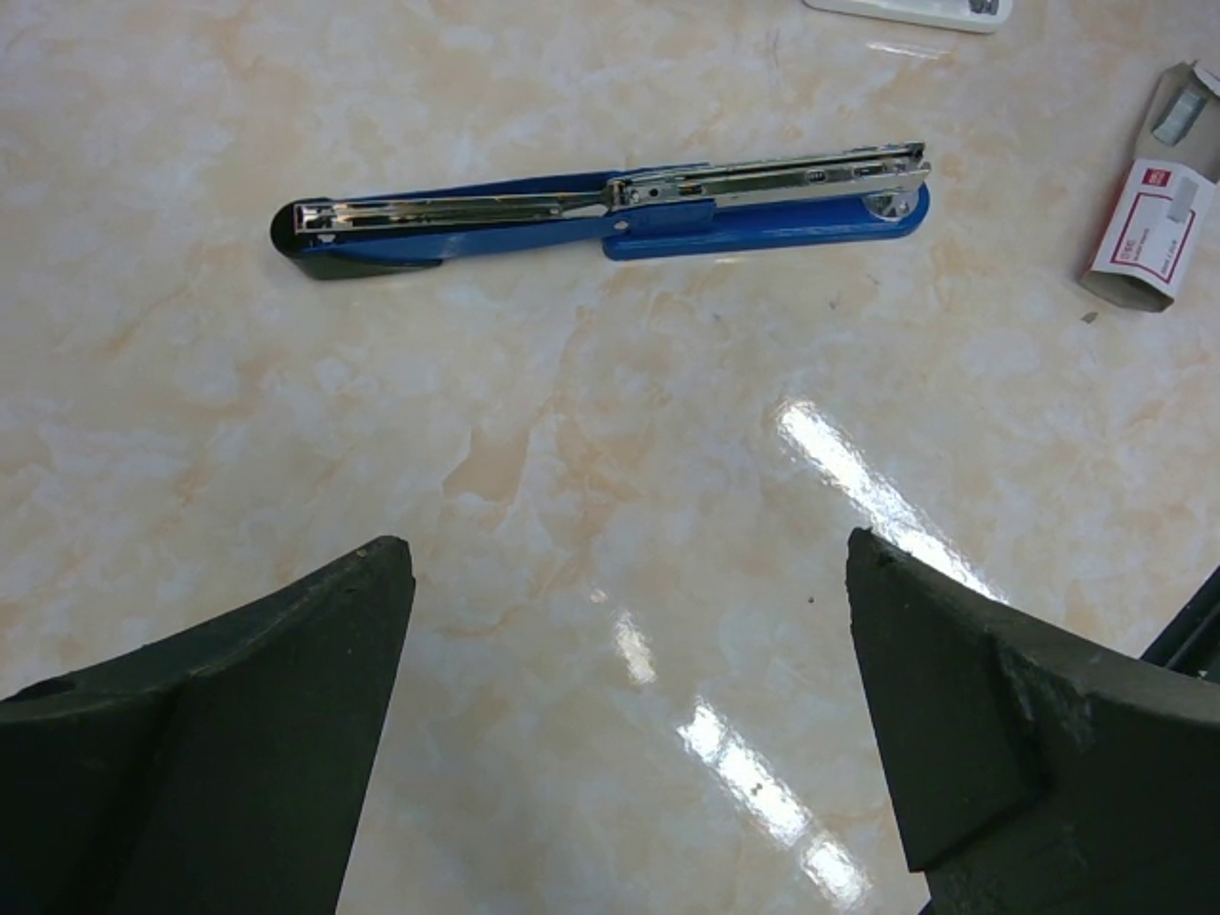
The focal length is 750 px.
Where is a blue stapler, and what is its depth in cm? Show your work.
Location: (858, 195)
Endpoints: (597, 172), (605, 251)
Span in the image = sqrt((605 - 597)^2 + (251 - 172)^2) = 79 px
Physical span ≈ 3.4 cm
Depth = focal length * physical span / span in the image = 750 * 3.4 / 79 = 32.3 cm
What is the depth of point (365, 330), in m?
0.32
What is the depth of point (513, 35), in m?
0.36
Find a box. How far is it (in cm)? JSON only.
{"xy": [1140, 262], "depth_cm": 32.6}
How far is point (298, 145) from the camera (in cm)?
34.1
